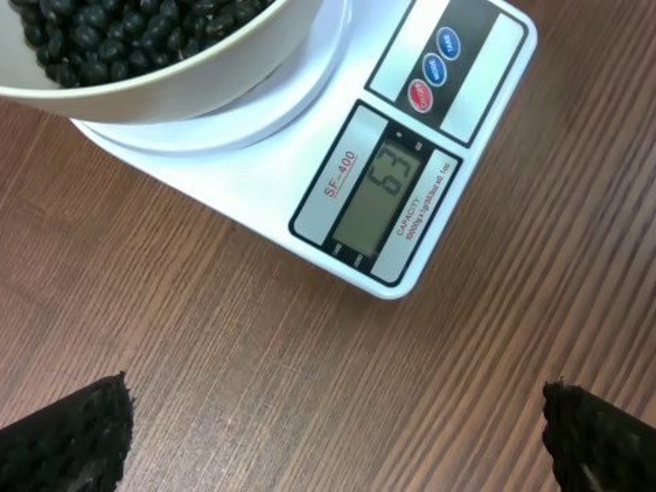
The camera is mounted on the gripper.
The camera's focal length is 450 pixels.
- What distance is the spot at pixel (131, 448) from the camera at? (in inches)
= 8.3
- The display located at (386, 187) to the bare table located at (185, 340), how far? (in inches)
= 4.7
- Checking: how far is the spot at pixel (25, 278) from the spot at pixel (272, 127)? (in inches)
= 5.7
